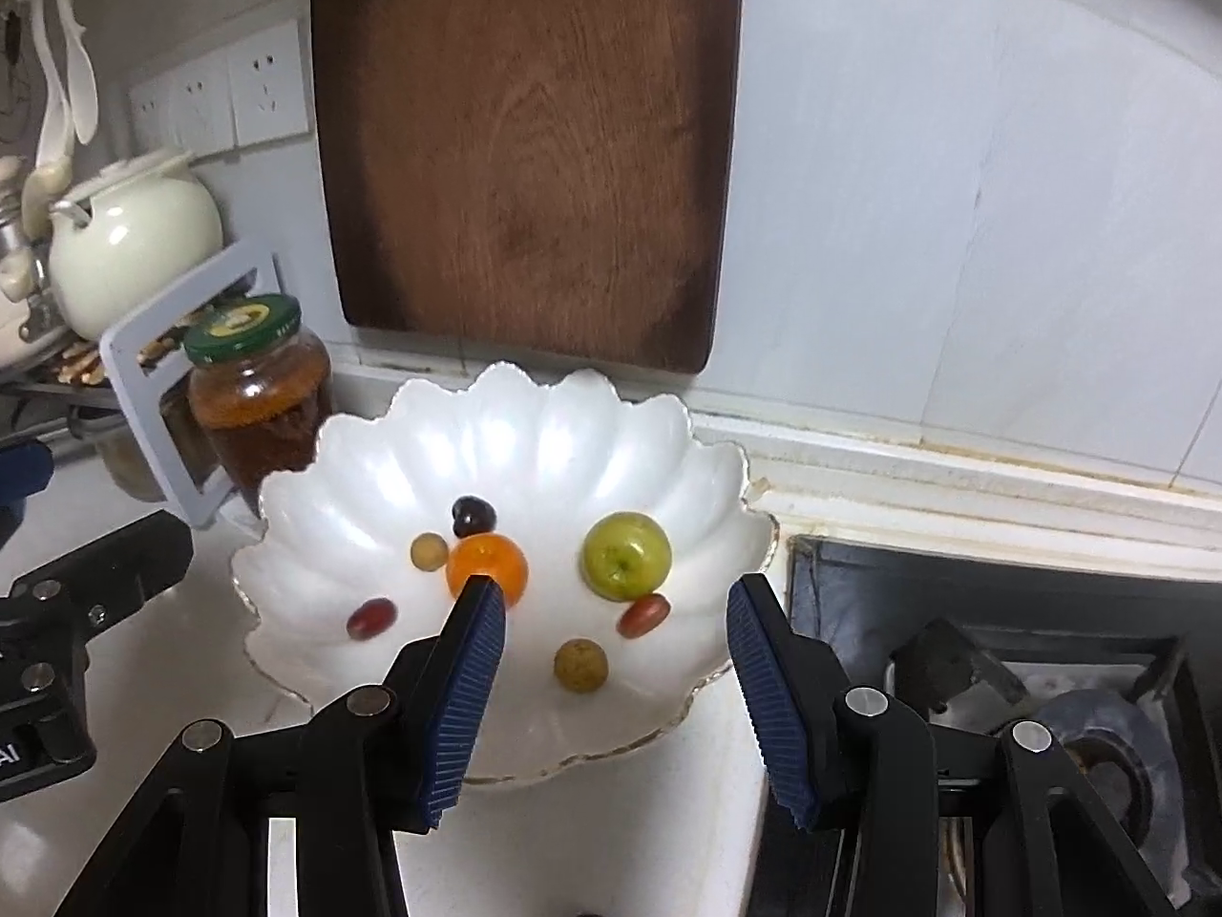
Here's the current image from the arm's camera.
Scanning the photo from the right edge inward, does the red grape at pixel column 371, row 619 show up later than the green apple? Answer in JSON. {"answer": "yes"}
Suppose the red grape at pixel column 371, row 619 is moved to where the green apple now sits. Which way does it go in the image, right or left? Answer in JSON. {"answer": "right"}
